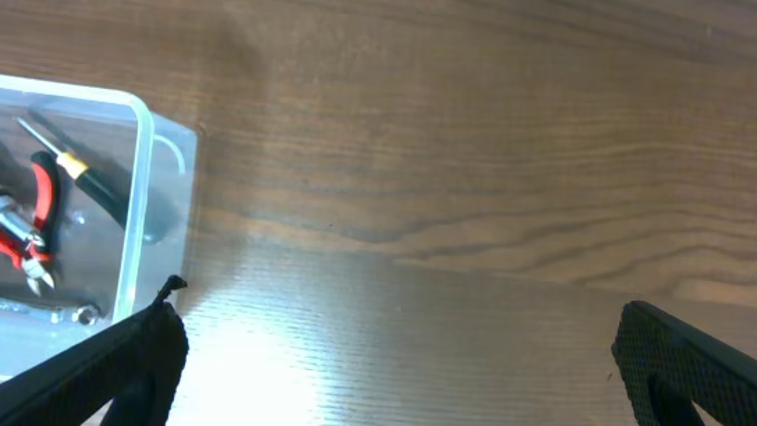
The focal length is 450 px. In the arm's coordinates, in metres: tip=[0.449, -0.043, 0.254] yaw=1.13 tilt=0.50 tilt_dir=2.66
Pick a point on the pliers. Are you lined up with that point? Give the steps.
Pliers: pixel (31, 256)
Going straight down, the gripper lands at: (391, 240)
Offset right in the picture ≈ -0.274 m
Offset up in the picture ≈ -0.013 m
Picture right, in the arm's axes = (cos(yaw), sin(yaw)) = (cos(1.13), sin(1.13)) = (0.427, 0.904)
Picture up, in the arm's axes = (-sin(yaw), cos(yaw)) = (-0.904, 0.427)
Move = offset right × picture right + offset up × picture up = -0.274 × (0.427, 0.904) + (-0.013) × (-0.904, 0.427) = (-0.105, -0.253) m
Target = tip + move = (0.449, -0.043) + (-0.105, -0.253) = (0.344, -0.296) m
Distance to move = √((-0.105)² + (-0.253)²) = 0.274 m
Lined up (within 0.02 m)? 0.274 ≥ 0.02, so no
